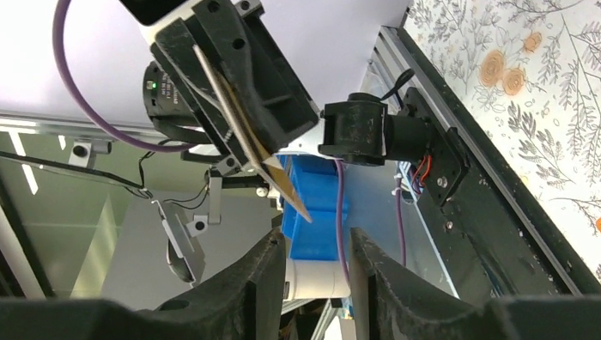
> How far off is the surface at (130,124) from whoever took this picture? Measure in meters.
0.821 m
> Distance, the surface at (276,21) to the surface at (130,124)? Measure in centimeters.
38.7 cm
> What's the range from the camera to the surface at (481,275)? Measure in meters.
0.383 m
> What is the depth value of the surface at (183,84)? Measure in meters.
0.245 m
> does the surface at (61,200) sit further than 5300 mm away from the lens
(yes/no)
No
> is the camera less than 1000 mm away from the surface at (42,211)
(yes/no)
No
